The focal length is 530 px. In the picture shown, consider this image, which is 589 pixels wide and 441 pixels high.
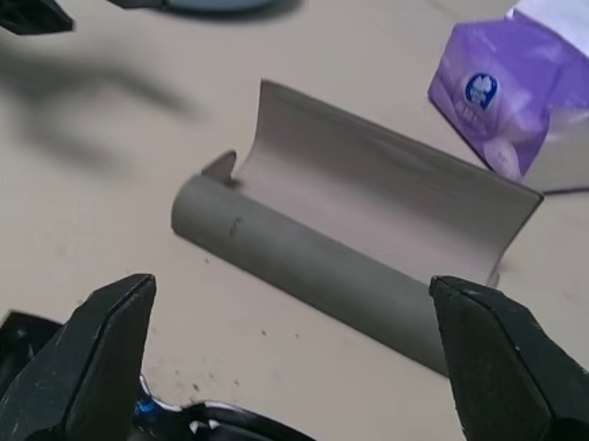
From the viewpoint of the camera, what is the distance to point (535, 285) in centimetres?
29.2

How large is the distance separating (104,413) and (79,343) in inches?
0.51

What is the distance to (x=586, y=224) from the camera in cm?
34.3

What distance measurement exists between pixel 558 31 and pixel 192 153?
25.0cm

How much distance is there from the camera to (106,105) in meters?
0.326

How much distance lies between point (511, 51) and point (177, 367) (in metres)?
0.297

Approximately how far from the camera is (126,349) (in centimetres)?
10.0

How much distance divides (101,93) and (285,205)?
0.146 m

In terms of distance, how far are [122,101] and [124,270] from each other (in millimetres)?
144

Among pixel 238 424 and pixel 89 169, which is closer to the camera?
pixel 238 424

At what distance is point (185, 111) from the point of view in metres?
0.341

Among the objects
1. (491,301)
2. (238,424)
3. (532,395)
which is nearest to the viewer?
(532,395)

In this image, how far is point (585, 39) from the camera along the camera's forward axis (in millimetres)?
351

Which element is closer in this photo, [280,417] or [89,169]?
[280,417]

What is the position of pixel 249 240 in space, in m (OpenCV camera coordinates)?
(-0.021, 0.009, 0.246)

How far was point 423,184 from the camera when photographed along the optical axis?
0.283m

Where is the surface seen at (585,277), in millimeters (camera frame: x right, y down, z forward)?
(158, 31, 306)

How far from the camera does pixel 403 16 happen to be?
540mm

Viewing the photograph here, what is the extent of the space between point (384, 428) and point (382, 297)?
5.4cm

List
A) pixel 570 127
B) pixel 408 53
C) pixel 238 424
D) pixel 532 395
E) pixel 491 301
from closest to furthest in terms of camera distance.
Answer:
pixel 532 395 → pixel 491 301 → pixel 238 424 → pixel 570 127 → pixel 408 53

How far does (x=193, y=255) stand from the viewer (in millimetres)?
252

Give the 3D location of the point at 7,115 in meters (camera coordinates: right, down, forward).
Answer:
(-0.169, -0.062, 0.298)
